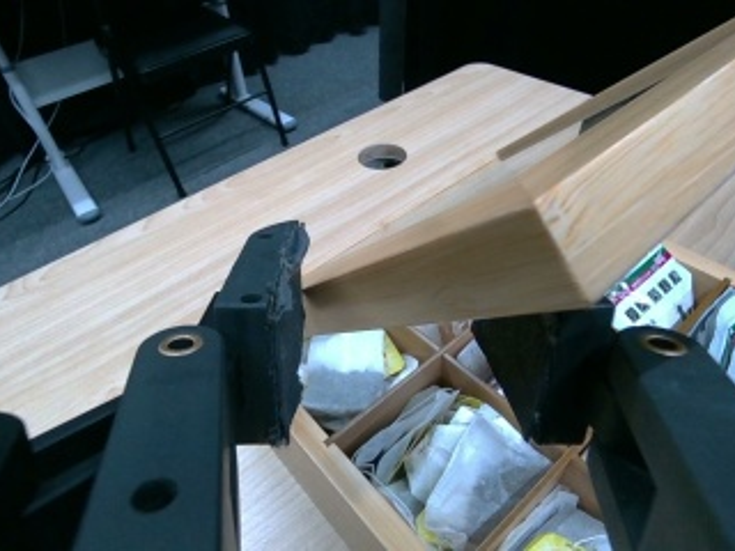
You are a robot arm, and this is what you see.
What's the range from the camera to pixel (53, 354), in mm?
347

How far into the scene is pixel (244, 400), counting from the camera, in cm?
8.4

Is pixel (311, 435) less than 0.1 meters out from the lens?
no

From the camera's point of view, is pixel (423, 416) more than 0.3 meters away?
no

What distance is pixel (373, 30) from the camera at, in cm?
276.6

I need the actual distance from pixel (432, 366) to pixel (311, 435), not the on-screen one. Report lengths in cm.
6.5

